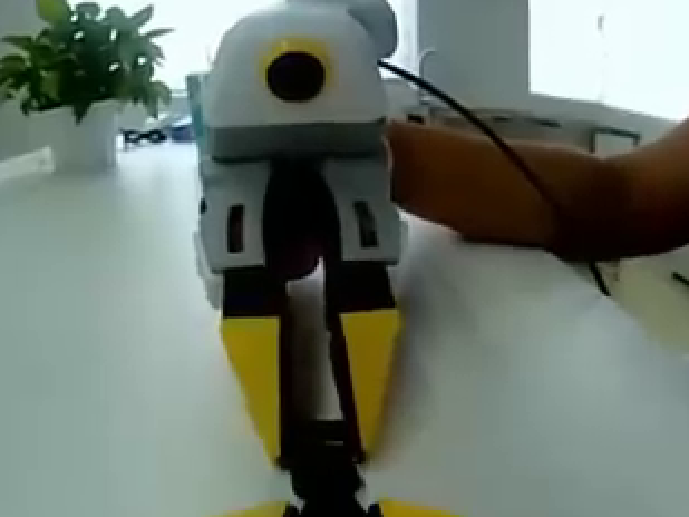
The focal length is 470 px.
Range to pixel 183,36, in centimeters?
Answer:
Around 203 cm.
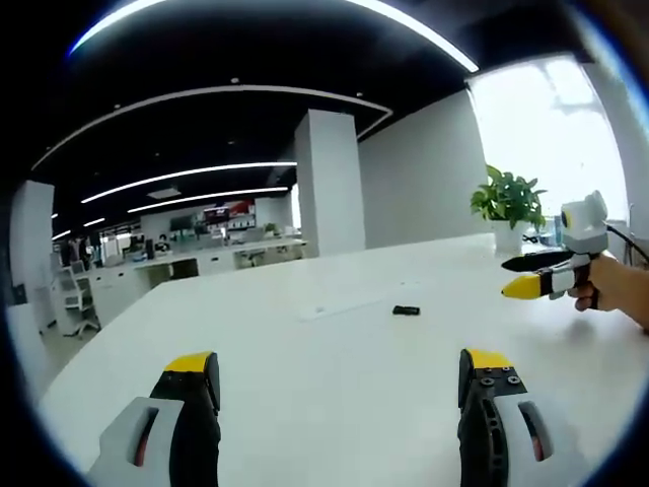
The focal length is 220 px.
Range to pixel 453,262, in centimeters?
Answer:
Around 56 cm.
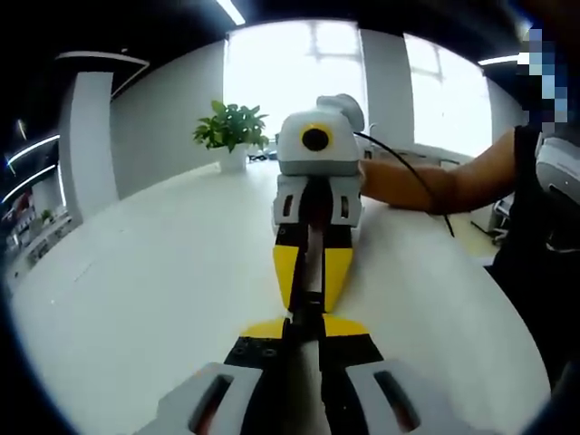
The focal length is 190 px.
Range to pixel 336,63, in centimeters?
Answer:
Around 165 cm.
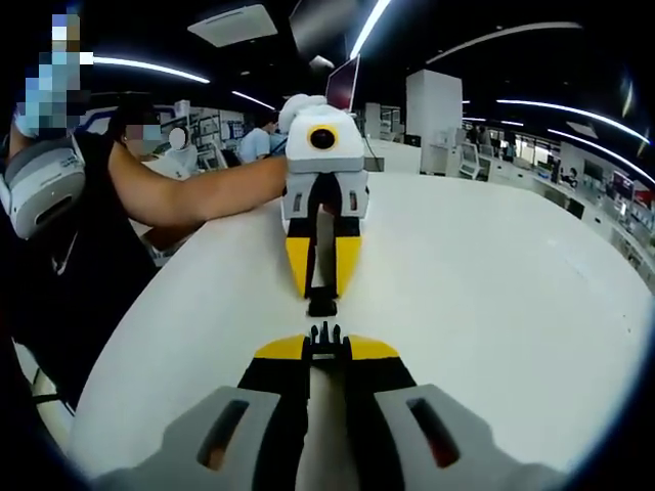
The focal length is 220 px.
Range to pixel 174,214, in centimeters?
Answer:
Around 29 cm.
